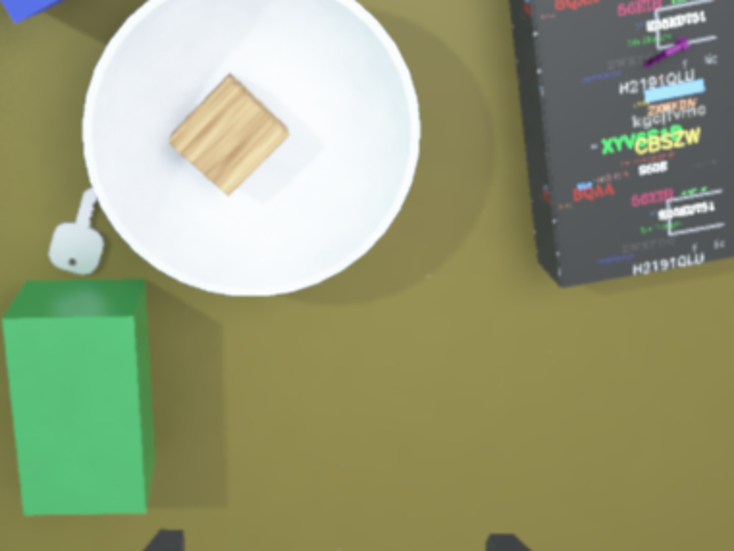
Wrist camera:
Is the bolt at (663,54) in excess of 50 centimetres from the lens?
No

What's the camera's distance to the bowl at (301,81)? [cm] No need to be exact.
38 centimetres

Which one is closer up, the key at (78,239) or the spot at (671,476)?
The key at (78,239)

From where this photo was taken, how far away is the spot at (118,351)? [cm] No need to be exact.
38 centimetres

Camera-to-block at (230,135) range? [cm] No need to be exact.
37 centimetres

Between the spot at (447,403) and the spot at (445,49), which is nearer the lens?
The spot at (445,49)

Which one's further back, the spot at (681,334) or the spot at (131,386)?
The spot at (681,334)

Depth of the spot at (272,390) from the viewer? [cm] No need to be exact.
44 centimetres

